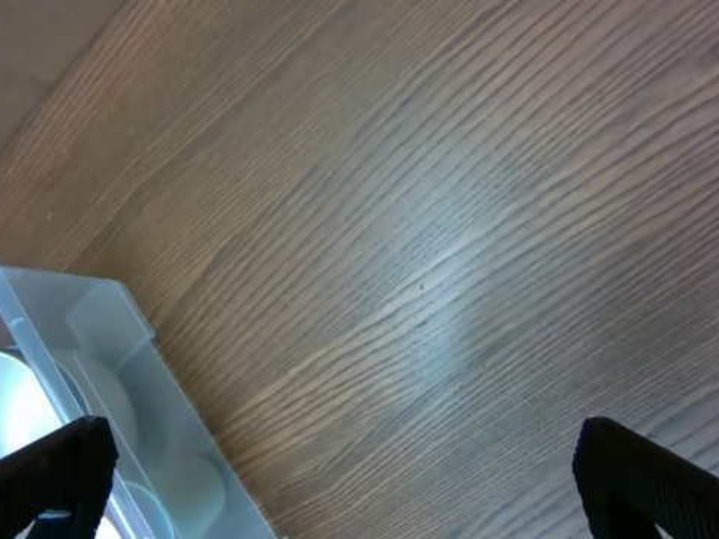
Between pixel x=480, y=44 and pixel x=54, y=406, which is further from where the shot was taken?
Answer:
pixel x=480, y=44
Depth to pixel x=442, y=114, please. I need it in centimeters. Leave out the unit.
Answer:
36.3
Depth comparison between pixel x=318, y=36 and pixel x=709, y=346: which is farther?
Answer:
pixel x=318, y=36
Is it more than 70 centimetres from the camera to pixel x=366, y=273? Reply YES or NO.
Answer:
NO.
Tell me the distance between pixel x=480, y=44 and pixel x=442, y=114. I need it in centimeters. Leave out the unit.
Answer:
5.6
